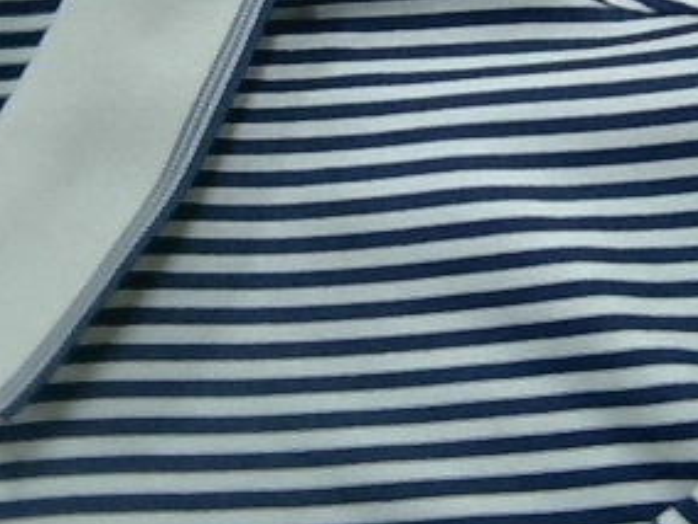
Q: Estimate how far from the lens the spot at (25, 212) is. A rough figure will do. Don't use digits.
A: twenty-one centimetres
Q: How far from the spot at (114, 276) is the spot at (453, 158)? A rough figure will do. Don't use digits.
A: six centimetres
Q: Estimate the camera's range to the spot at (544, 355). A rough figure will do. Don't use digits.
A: nineteen centimetres
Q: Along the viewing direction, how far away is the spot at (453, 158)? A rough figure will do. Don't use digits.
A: twenty centimetres
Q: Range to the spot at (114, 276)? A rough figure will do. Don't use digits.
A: twenty centimetres
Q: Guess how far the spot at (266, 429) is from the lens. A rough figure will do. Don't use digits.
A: twenty centimetres
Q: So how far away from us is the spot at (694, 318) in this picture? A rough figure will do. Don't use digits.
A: nineteen centimetres
